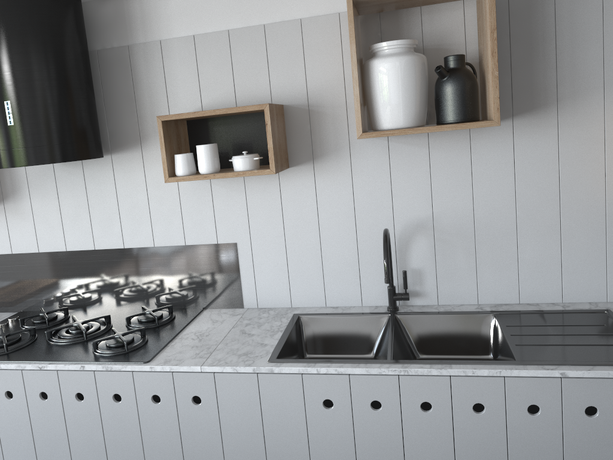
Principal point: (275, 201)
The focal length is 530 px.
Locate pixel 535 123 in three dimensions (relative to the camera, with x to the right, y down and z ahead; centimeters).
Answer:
(96, -29, 196)

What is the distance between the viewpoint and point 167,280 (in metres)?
2.41

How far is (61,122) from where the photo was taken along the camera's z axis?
2.04 meters

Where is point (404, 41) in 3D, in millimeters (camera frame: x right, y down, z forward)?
(439, -546, 1807)

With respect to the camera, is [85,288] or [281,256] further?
[85,288]

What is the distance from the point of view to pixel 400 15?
6.60ft

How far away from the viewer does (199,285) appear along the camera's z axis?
7.81ft

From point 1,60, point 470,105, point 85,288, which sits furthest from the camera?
point 85,288

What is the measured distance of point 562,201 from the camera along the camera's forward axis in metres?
1.98

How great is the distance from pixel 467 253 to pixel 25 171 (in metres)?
2.01

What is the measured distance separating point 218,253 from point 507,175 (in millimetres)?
1221

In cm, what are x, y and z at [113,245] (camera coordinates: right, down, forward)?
(-75, 20, 245)

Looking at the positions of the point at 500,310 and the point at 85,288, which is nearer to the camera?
the point at 500,310

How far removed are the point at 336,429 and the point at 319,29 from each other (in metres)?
1.47

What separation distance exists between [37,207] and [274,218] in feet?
3.81

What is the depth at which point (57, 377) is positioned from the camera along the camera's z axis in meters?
1.94

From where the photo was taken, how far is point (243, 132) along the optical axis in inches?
87.4

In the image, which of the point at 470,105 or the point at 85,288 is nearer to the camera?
the point at 470,105

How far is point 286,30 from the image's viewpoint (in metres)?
2.12

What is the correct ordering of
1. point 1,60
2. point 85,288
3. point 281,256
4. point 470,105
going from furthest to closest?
point 85,288 → point 281,256 → point 1,60 → point 470,105

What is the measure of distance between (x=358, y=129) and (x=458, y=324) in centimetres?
85

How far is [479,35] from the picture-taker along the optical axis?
6.27 feet

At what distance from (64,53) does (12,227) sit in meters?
0.98
